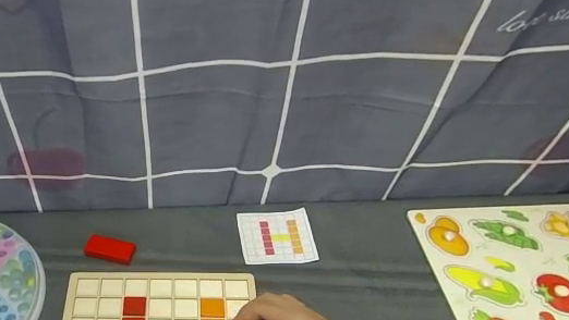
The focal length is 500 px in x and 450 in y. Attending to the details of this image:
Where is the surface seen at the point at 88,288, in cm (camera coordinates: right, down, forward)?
(-22.2, 16.4, 54.6)

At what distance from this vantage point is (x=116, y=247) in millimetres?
599

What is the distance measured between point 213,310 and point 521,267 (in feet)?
1.173

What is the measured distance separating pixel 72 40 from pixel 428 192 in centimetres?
50.6

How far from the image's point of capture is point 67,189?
63.0 cm

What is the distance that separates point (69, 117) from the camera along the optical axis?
0.544m

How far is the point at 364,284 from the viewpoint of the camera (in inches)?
24.62

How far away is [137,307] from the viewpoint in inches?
21.29

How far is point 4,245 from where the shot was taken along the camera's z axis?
56.5cm

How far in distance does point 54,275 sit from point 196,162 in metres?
0.237

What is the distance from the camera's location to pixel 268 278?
609mm

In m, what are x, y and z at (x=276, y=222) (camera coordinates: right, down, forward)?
(-0.009, 0.090, 0.680)

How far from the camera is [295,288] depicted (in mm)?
603

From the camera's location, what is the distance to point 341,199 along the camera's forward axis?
0.733 meters

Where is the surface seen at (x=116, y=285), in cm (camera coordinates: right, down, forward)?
(-19.1, 16.2, 55.9)

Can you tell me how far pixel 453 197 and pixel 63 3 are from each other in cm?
56.5

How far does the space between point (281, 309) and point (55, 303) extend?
0.850ft
